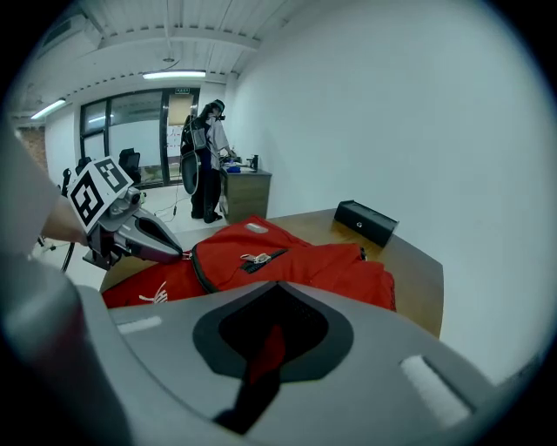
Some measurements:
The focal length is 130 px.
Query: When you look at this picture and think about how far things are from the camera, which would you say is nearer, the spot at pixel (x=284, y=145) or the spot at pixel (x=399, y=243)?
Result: The spot at pixel (x=399, y=243)
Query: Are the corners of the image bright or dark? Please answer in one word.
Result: Dark
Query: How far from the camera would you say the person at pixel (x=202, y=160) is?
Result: 137.9 centimetres
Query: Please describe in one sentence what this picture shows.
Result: A wide-angle view from a gripper shows a red fabric item with zippers lying on a table, a second gripper bearing black-and-white square markers at the left, and a person standing near a desk in the background of a white-walled room.
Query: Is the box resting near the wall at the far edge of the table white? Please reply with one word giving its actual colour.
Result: Black
